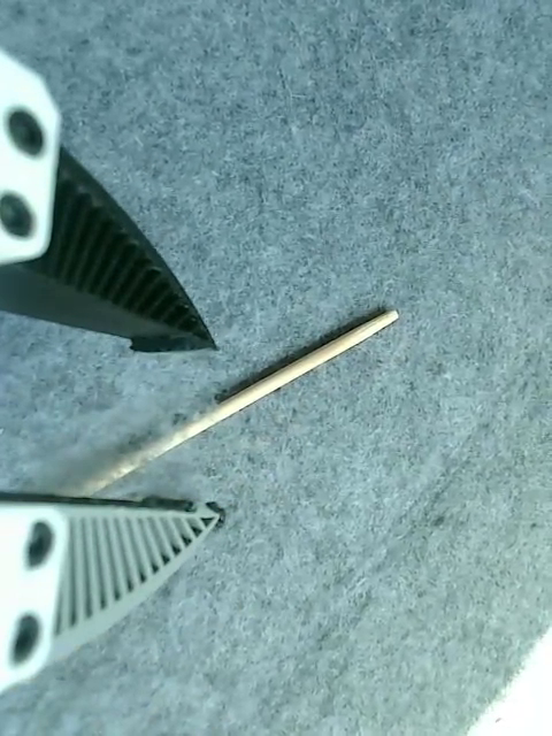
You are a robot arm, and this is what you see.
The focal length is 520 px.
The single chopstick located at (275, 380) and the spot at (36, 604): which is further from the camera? The single chopstick located at (275, 380).
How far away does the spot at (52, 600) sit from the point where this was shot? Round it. 3 inches.
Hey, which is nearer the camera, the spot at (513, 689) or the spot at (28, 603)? The spot at (28, 603).
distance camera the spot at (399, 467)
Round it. 8 inches.
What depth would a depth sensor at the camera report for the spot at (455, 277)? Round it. 9 inches.
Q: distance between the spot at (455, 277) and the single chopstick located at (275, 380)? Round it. 4 inches.
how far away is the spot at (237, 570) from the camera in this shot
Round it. 8 inches.
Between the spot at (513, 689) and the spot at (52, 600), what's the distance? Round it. 9 inches.
